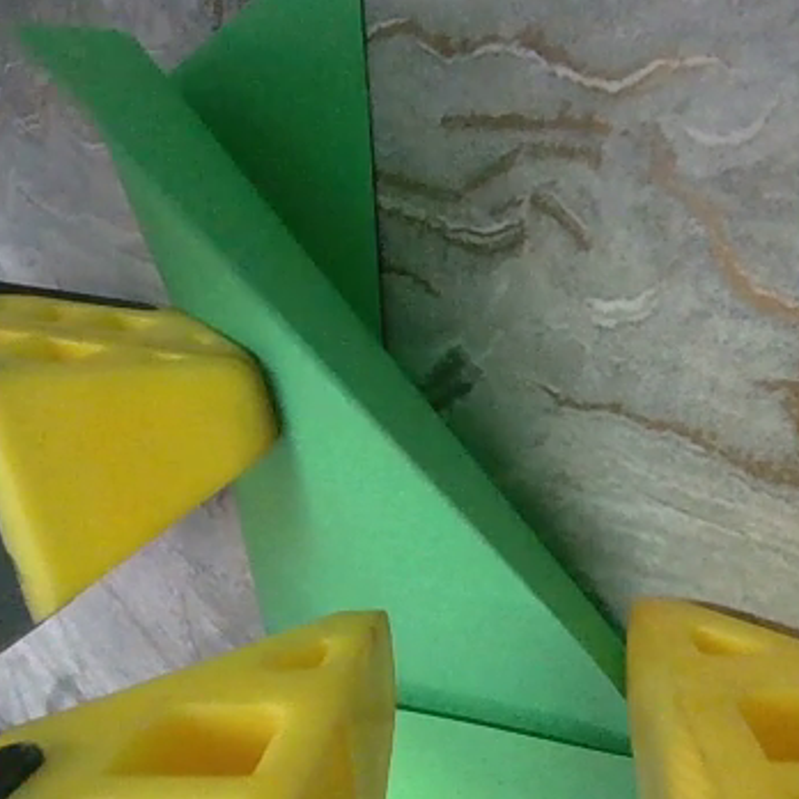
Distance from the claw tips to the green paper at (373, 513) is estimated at 1.5 inches.
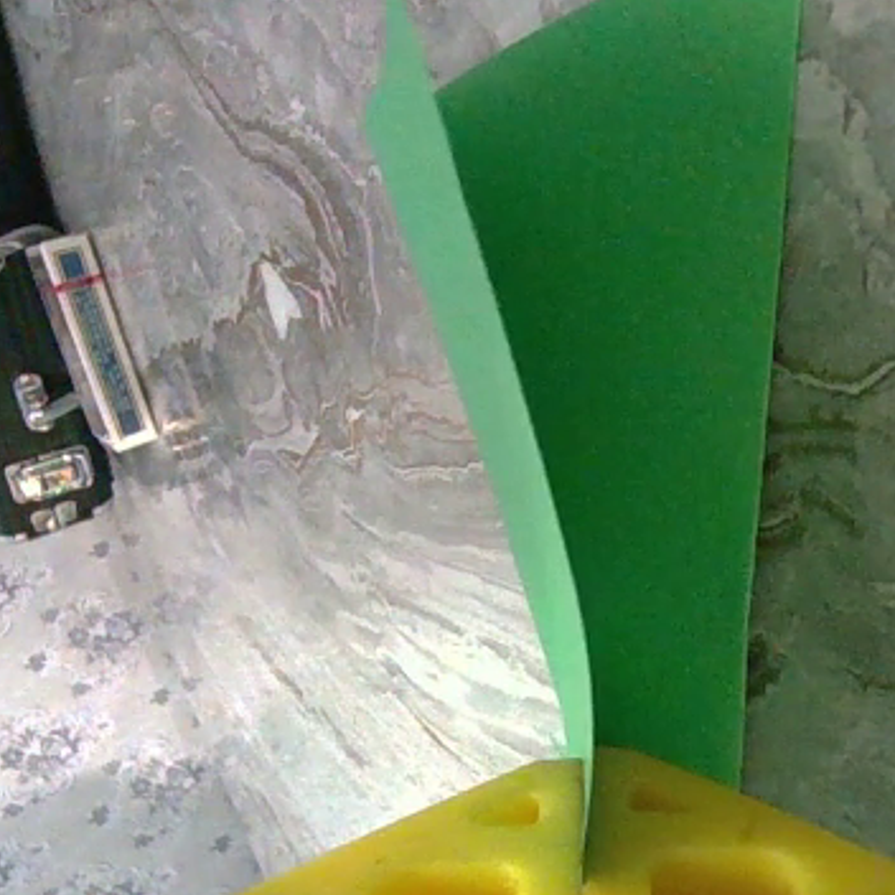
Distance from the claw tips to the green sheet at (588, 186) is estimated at 2.4 inches.
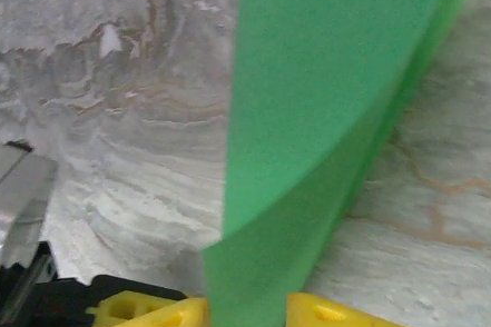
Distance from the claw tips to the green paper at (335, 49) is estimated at 3.5 inches.
